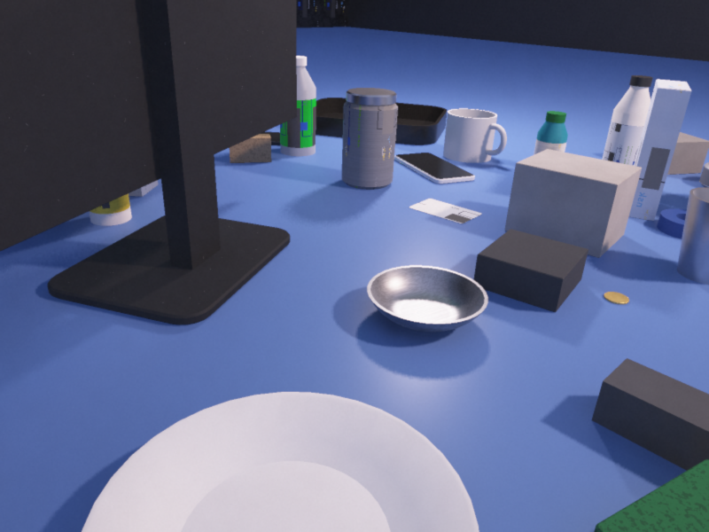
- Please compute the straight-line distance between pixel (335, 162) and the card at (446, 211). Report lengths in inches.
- 10.8 inches
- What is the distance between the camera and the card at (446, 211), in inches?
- 30.5 inches
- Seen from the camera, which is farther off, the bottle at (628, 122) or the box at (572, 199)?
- the bottle
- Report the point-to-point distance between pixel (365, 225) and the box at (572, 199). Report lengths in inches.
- 9.8 inches
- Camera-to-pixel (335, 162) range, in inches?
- 38.3 inches
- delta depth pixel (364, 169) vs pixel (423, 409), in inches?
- 16.7 inches
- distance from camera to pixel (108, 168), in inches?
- 18.3 inches
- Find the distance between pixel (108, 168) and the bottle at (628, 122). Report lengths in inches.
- 29.3 inches
